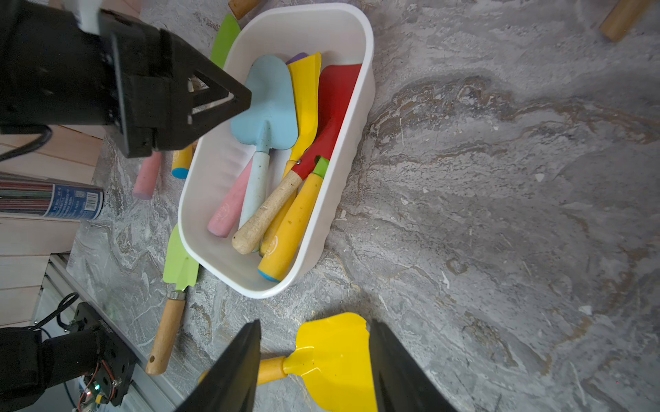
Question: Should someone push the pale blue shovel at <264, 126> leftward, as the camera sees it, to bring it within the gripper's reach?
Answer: No

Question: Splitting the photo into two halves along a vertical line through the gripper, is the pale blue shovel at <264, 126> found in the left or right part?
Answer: Left

